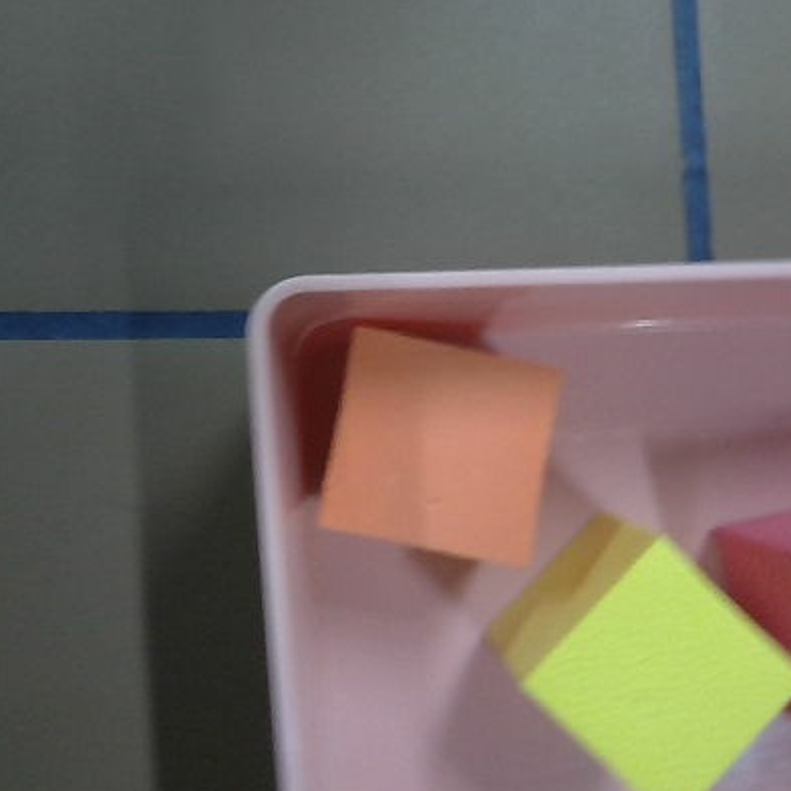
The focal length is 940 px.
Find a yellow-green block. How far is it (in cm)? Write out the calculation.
Location: (624, 643)
Endpoints: (546, 567), (742, 753)
Span in pixels = sqrt((742 - 546)**2 + (753 - 567)**2) = 270 px
Physical span ~ 8.2 cm
Depth = focal length * physical span / span in pixels = 940 * 8.2 / 270 = 28.5 cm
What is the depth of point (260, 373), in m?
0.236
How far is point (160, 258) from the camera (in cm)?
33.4
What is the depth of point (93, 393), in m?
0.329
